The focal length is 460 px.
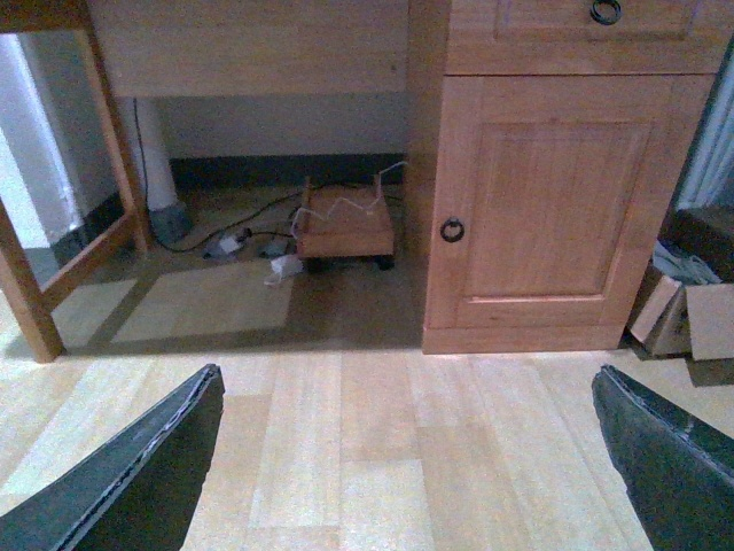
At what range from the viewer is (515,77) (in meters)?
0.674

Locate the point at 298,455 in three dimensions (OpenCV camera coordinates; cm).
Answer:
(-11.1, 28.3, 74.1)

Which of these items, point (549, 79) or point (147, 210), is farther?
point (147, 210)

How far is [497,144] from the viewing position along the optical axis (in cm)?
72.1

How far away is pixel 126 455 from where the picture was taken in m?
0.072

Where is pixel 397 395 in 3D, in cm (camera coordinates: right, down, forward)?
(5.6, 21.3, 85.1)

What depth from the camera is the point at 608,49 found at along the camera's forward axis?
65.6 cm

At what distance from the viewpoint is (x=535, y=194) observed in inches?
30.04

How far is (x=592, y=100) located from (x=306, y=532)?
0.759m

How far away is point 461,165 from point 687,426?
0.701 metres

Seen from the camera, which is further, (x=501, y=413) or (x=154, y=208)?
(x=154, y=208)

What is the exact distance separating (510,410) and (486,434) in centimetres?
7.5

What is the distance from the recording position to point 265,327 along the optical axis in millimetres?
1039

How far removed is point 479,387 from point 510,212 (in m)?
0.330

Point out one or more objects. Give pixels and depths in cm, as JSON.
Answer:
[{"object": "cabinet door", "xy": [551, 195], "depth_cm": 76.4}]

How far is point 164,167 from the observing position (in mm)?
1371

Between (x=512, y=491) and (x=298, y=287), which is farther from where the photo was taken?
(x=298, y=287)

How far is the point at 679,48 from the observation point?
25.81 inches
